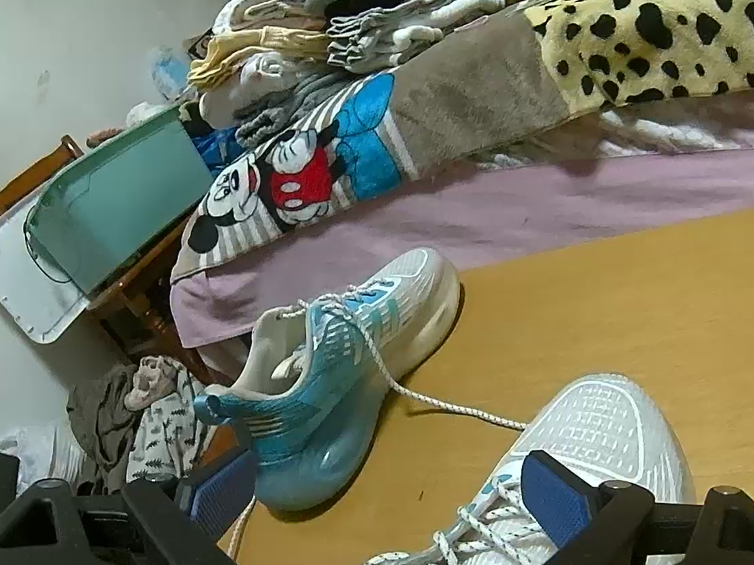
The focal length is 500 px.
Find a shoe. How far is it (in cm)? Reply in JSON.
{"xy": [322, 366], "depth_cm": 34.6}
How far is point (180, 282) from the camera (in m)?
0.712
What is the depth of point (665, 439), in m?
0.205
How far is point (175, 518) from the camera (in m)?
0.074
